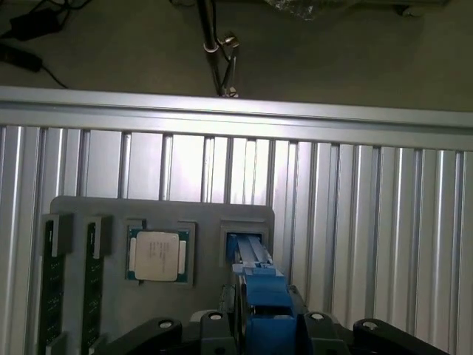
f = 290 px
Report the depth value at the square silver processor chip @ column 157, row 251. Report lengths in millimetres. Its depth is about 249 millimetres.
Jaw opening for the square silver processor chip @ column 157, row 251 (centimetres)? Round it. About 4 centimetres across.
